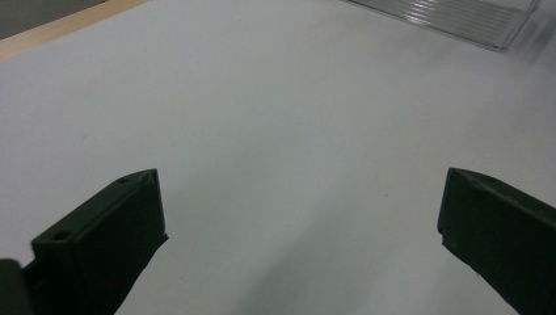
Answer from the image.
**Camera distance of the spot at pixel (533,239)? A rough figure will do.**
Roughly 0.06 meters from the viewpoint.

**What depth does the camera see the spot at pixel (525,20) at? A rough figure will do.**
Approximately 0.29 meters.

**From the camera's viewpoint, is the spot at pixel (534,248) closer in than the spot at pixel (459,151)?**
Yes

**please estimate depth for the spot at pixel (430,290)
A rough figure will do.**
I'd estimate 0.15 meters.

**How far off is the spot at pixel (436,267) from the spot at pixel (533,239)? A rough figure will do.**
0.11 meters or so.

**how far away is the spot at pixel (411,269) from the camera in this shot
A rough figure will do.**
Its depth is about 0.16 meters.

